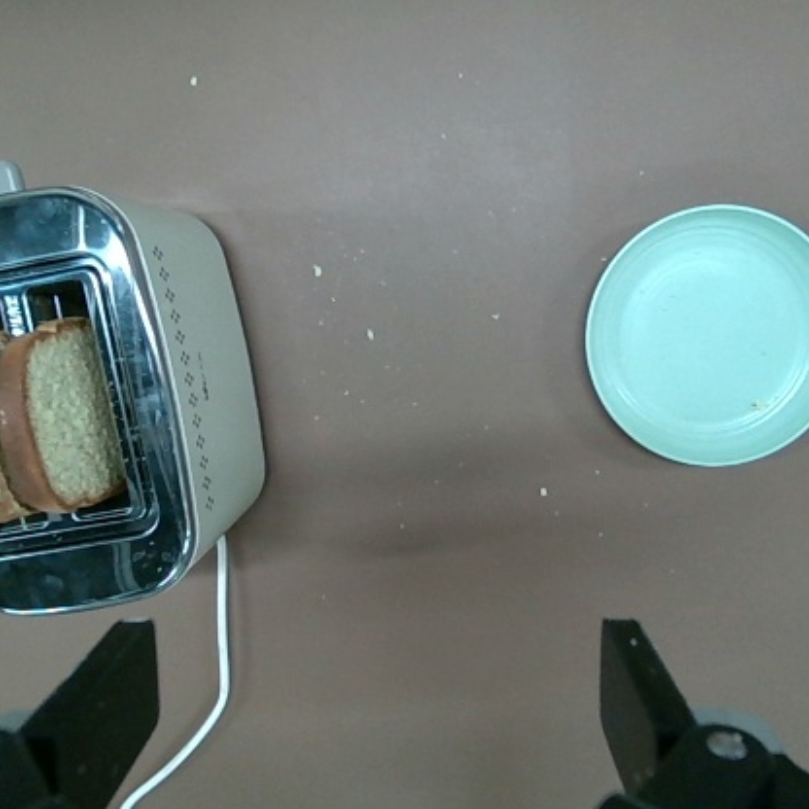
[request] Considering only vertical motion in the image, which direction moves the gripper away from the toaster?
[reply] Down.
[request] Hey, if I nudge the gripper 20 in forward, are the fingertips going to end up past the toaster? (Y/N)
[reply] Y.
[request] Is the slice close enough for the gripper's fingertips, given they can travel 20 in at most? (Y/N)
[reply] Y.
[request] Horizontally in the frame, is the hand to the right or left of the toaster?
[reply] Right.
